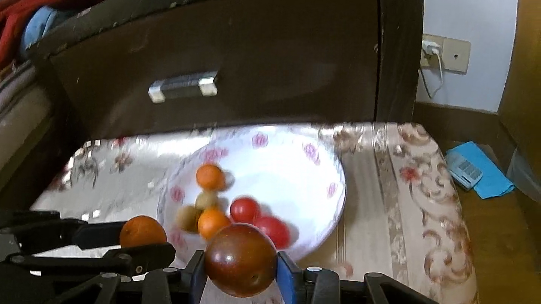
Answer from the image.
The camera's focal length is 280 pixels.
Measure the width of the large round fruit at (240, 254) from the image. Just about 36mm.
Please compare the plate and the large round fruit at (240, 254) and say which is nearer to the camera. It looks like the large round fruit is nearer.
